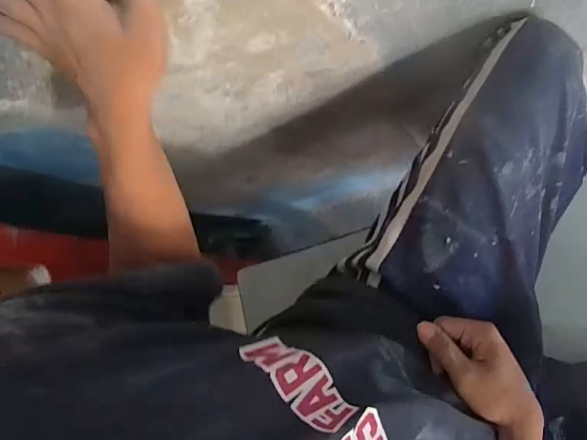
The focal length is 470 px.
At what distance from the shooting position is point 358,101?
565mm

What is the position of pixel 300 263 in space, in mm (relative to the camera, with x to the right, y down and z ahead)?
(10, 62, 664)

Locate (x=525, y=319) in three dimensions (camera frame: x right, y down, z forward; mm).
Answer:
(224, 102, 405)

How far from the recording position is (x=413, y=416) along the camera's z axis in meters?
0.302

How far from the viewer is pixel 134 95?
282 mm

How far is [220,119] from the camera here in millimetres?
513

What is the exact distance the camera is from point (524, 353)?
40.7 centimetres

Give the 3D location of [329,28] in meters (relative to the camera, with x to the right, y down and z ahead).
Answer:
(0.034, -0.169, 0.390)

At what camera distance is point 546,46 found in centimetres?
38.7

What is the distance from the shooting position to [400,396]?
30.6 cm

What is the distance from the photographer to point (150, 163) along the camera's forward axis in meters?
0.320

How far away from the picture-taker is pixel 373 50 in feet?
1.460
